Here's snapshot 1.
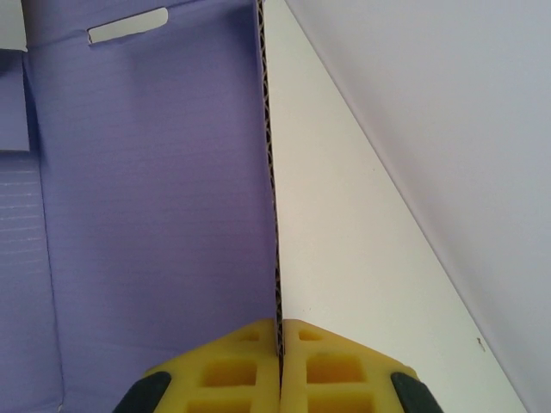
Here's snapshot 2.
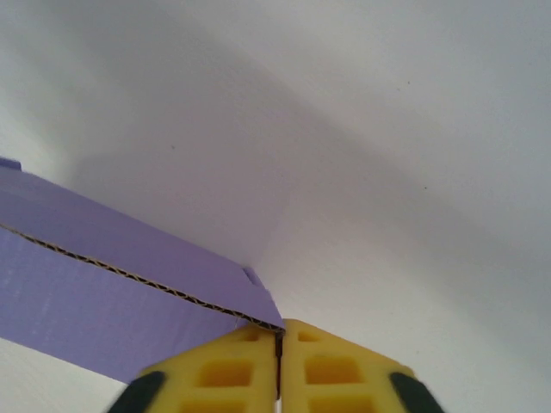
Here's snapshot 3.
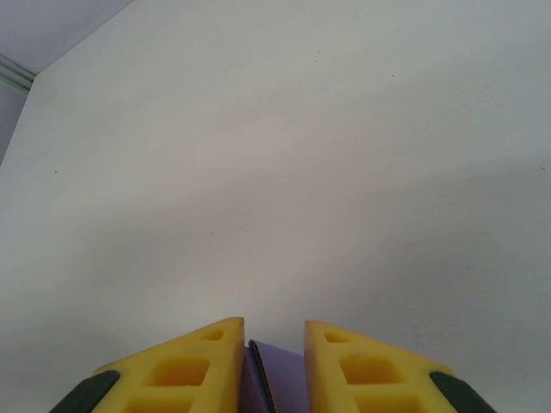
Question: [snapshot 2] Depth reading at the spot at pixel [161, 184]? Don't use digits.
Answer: twenty-two centimetres

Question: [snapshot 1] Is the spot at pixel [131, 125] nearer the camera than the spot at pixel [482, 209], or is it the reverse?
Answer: the spot at pixel [131, 125]

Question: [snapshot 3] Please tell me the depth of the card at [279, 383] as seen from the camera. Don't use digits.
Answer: ten centimetres

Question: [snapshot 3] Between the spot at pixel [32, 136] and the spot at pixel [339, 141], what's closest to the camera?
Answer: the spot at pixel [339, 141]

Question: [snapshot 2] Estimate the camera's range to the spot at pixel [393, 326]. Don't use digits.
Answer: twenty centimetres

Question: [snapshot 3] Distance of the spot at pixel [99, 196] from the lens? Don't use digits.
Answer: thirty-six centimetres

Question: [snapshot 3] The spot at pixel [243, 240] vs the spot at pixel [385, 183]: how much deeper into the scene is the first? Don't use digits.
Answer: four centimetres

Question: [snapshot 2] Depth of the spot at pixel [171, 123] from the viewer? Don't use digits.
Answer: twenty-two centimetres

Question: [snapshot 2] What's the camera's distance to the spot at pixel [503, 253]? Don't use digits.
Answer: twenty centimetres

